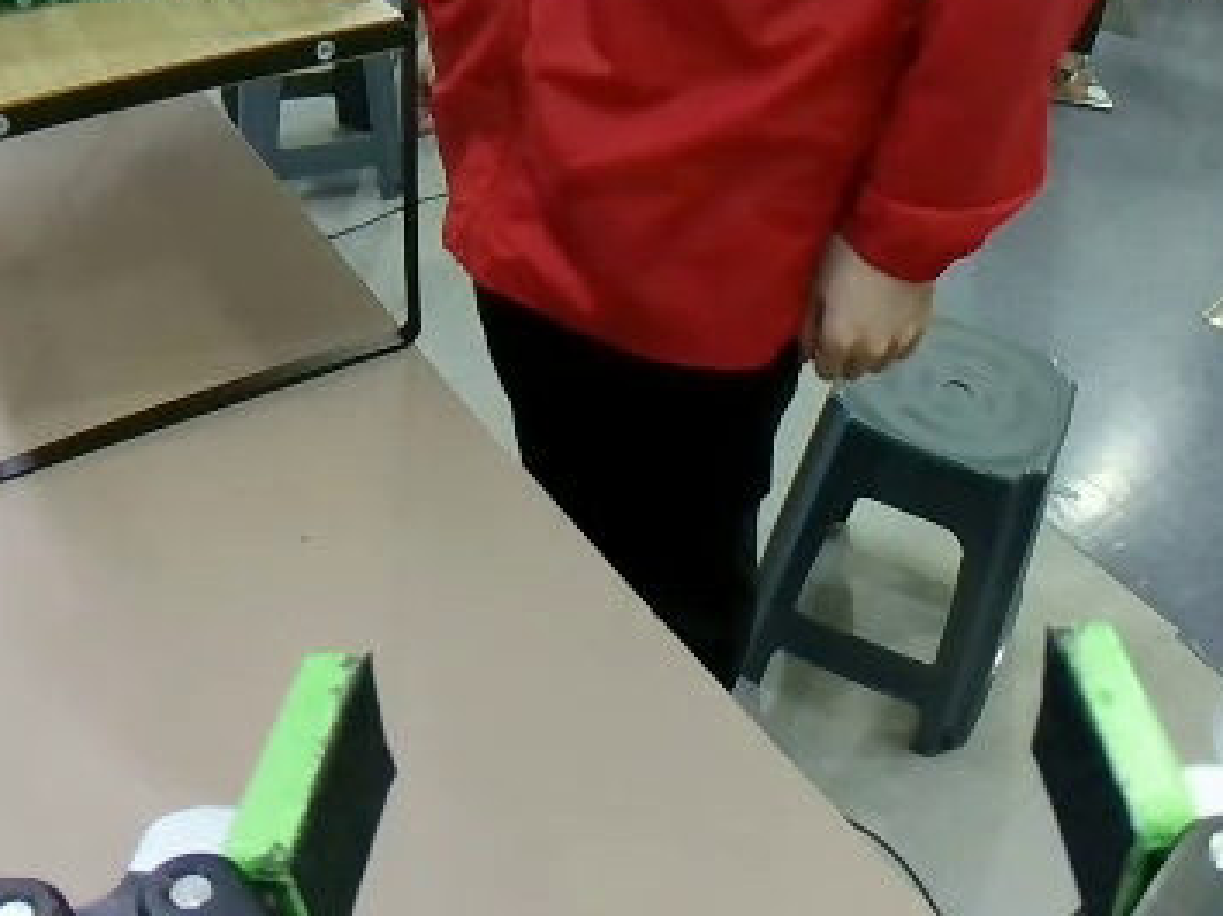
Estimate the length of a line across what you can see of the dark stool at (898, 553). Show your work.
True span ≈ 42.5 cm
Edge pixels: (856, 681), (973, 330)
Span in pixels = √((973 − 856)² + (681 − 330)²) = 370 px
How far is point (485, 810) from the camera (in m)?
0.38
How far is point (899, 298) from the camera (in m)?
0.64
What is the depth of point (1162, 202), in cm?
265.9
